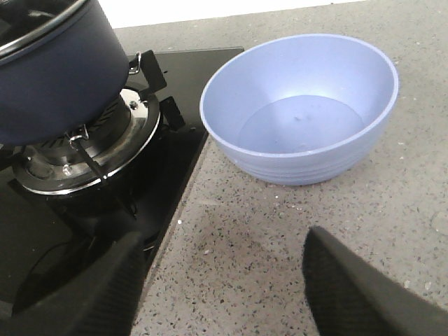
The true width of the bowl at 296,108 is 0.15m.
